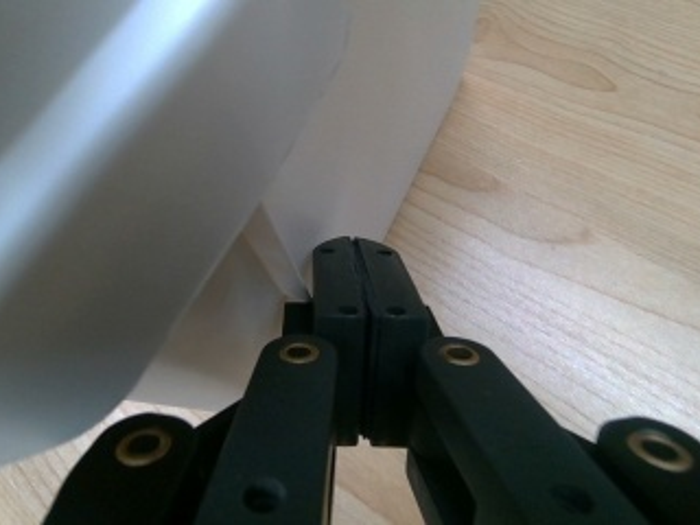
Q1. Please estimate how far point (578,313) lies from point (456,254). Give it in cm.
A1. 4.1 cm.

Q2. what's the real distance point (403,329) to point (541,167)
Give it in cm.
A2. 11.6 cm.

Q3. quick q: point (403,329) farther from cam than point (541,167)? Return a boolean.
A3. False

Q4. What depth would a depth sensor at the camera report for point (464,136)? Give it in cm.
A4. 17.9 cm.

Q5. What is the depth value of point (655,208)? Give it in cm.
A5. 16.1 cm.

Q6. For this image, determine the depth of point (456,254). Give it in cm.
A6. 16.2 cm.

Q7. Checking: how far is point (578,313) from my camera right now? Give it in cm.
A7. 15.1 cm.

